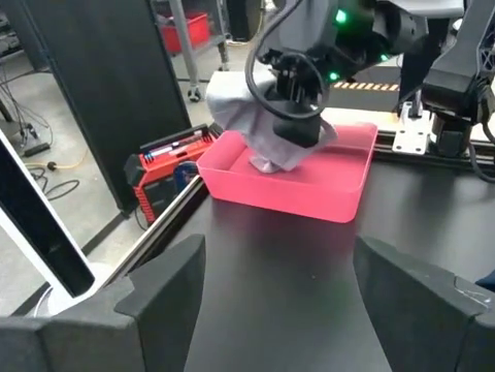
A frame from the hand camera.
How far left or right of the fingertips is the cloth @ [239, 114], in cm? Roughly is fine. Left by 3 cm.
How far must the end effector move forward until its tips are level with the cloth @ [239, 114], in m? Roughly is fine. 0.39 m.
